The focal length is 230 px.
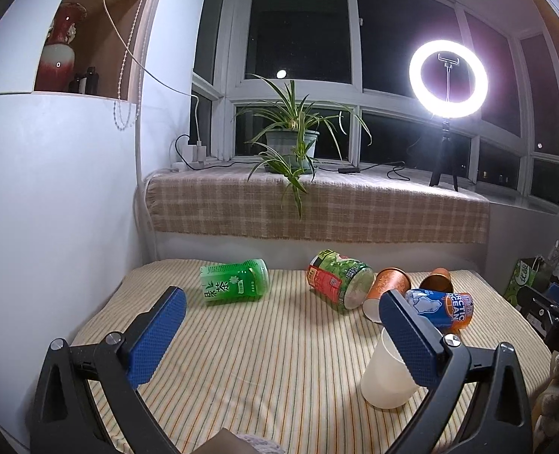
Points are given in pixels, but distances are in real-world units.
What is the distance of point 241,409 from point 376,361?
0.538 feet

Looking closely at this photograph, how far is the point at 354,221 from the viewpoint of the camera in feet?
1.703

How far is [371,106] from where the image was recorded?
45.53 inches

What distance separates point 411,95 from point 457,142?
1.530 ft

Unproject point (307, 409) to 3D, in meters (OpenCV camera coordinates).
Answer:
(0.033, 0.214, 0.207)

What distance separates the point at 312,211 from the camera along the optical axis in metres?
0.517

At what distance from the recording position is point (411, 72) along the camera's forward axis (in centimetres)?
53.7

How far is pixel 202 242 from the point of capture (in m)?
0.558

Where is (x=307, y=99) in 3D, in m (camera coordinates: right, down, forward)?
(0.161, -0.736, 1.188)

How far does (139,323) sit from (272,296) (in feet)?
1.265

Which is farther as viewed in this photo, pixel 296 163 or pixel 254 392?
pixel 296 163

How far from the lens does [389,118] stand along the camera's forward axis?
3.892ft

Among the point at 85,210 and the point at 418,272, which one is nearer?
the point at 85,210

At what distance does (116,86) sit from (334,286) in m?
0.655

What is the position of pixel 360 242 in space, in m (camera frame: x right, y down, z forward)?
(0.197, 0.039, 0.540)

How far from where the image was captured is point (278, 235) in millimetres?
537

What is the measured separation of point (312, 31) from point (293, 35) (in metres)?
0.126

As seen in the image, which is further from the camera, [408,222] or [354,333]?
[408,222]

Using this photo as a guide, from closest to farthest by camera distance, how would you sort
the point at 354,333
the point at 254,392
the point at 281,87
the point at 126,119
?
the point at 254,392 < the point at 354,333 < the point at 126,119 < the point at 281,87

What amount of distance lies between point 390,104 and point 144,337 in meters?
1.505

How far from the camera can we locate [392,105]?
3.731 feet

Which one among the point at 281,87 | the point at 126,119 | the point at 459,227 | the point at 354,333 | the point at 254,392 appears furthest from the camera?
the point at 281,87

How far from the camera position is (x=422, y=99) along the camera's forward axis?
1.788 feet
